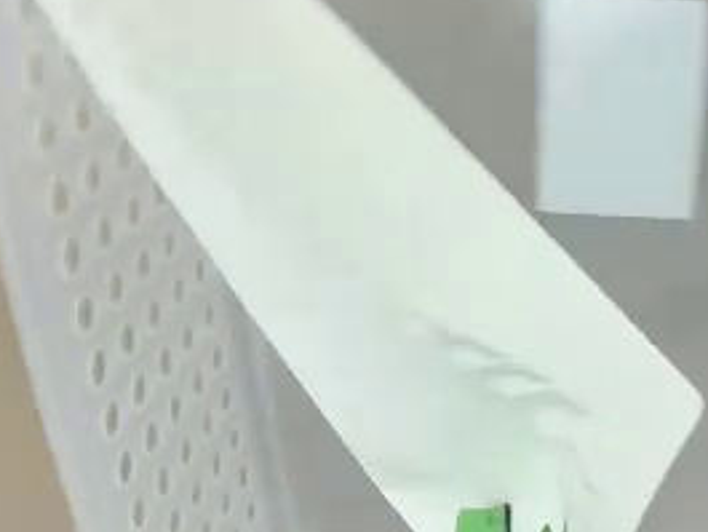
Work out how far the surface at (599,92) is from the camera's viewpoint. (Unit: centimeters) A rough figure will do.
20 centimeters

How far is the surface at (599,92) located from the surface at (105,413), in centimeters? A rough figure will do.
12 centimeters

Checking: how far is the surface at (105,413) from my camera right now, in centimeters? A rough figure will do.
19 centimeters

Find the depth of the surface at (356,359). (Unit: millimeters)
155 millimeters

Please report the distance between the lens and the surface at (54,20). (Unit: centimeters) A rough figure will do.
17 centimeters

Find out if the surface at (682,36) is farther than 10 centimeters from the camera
Yep

